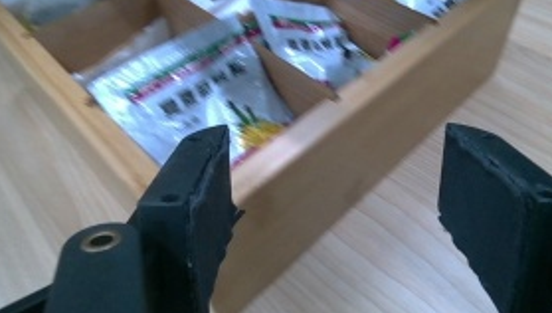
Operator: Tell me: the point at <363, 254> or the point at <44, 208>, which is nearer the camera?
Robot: point at <363, 254>
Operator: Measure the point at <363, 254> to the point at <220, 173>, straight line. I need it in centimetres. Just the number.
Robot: 14
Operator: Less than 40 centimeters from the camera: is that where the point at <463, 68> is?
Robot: Yep.
